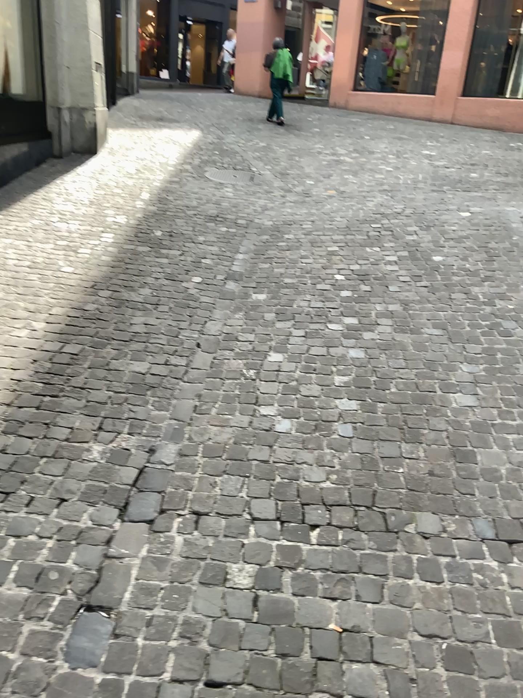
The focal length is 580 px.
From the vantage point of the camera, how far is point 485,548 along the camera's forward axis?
196 centimetres

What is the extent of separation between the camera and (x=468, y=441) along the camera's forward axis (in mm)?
2477

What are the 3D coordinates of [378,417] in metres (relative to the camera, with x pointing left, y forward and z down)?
(-0.54, 2.66, 0.35)

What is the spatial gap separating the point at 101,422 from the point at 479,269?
3009 millimetres

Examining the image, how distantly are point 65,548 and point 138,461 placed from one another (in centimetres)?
50

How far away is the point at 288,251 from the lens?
15.4 ft

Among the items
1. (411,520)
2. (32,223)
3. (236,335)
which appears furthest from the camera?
(32,223)

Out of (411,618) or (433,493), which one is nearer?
(411,618)

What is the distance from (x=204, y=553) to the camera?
1.93m

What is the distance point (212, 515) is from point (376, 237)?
3.47 metres

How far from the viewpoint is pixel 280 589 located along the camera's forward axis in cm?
180

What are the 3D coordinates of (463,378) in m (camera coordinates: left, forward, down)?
(-1.02, 2.93, 0.19)

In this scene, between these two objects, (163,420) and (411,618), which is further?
(163,420)

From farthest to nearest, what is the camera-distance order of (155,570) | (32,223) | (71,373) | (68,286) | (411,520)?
(32,223) > (68,286) > (71,373) > (411,520) > (155,570)

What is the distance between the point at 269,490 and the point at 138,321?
163 centimetres

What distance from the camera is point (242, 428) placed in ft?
8.45

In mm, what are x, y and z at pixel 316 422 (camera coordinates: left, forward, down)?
(-251, 2615, 367)

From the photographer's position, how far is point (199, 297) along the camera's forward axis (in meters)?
3.85

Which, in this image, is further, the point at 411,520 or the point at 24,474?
the point at 24,474

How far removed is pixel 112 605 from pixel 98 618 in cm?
6

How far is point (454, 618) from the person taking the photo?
1718 millimetres

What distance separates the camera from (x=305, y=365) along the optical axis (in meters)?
3.07

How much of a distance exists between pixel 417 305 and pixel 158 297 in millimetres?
1687
